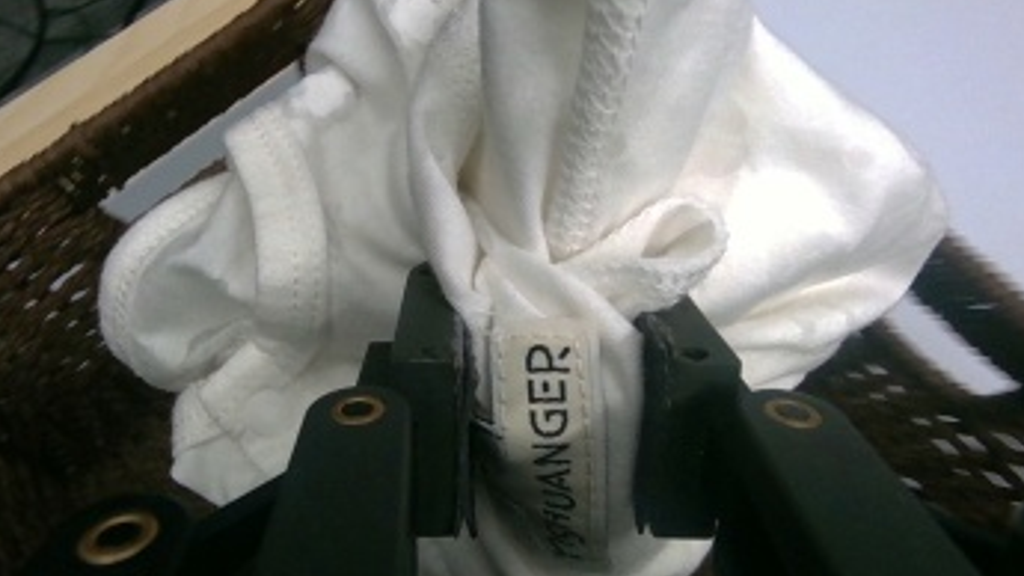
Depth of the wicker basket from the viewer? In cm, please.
23.3 cm
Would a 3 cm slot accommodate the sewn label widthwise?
yes
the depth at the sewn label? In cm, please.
8.6 cm
